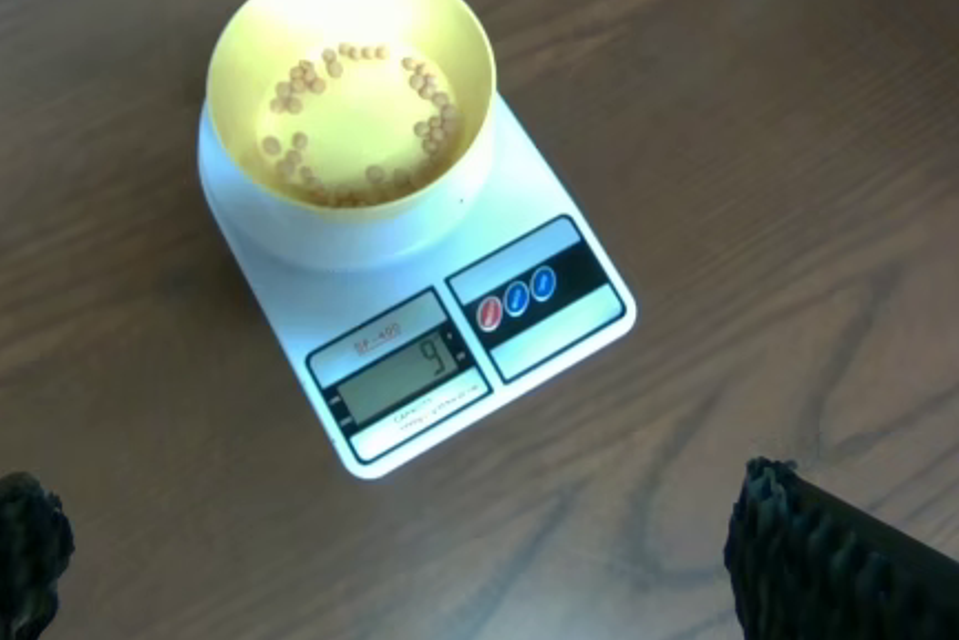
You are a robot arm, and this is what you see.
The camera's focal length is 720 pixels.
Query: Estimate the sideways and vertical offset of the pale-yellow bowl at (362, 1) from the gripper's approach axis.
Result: Left 1.8 centimetres / up 3.5 centimetres.
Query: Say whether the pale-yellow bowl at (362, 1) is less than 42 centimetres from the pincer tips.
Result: Yes.
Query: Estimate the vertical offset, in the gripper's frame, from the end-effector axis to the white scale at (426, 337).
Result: Down 10.2 centimetres.
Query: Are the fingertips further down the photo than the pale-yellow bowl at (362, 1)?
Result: Yes.
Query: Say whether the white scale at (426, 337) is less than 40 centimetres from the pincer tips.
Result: Yes.
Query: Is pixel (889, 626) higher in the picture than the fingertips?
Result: No.
